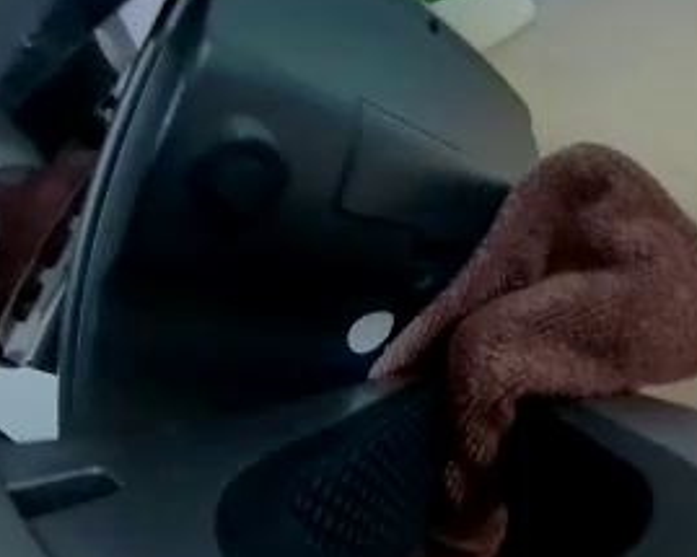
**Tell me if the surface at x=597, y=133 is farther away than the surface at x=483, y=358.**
yes

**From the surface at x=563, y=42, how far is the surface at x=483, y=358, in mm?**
363

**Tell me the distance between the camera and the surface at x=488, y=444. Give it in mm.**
95

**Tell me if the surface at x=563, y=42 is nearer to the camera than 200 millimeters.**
no

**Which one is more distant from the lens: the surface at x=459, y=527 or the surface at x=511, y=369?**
surface at x=459, y=527

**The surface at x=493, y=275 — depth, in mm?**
98

